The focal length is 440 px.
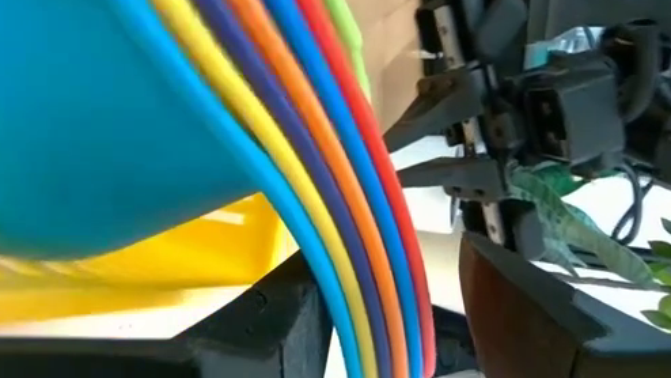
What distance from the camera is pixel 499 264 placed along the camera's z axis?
0.278 feet

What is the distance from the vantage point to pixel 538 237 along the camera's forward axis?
0.313 meters

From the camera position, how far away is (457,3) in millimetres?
267

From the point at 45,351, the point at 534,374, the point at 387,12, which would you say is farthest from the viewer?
the point at 387,12

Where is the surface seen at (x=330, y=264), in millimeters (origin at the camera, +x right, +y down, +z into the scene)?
(-1, 14, 81)

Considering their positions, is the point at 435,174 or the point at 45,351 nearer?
the point at 45,351

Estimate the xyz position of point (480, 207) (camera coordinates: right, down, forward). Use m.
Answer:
(0.107, 0.013, 0.322)

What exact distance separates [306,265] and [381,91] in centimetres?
37.1

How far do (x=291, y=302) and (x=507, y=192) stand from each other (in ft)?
0.842

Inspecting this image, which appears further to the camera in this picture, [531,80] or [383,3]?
[383,3]

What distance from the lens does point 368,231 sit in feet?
0.266

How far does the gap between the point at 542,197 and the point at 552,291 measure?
32.5 cm

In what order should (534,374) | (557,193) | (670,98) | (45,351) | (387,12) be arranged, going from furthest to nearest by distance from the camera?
(387,12) > (557,193) > (670,98) > (534,374) > (45,351)

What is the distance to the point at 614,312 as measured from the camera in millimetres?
66

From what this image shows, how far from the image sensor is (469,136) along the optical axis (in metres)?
0.296

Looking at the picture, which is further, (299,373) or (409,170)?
(409,170)

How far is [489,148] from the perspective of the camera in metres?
0.293

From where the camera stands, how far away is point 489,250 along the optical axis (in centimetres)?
9.3

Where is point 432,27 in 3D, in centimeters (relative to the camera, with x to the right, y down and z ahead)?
(6.6, -10.9, 29.1)

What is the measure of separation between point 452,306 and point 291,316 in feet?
1.534

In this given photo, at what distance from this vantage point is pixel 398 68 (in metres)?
0.484

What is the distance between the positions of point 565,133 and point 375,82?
8.08 inches
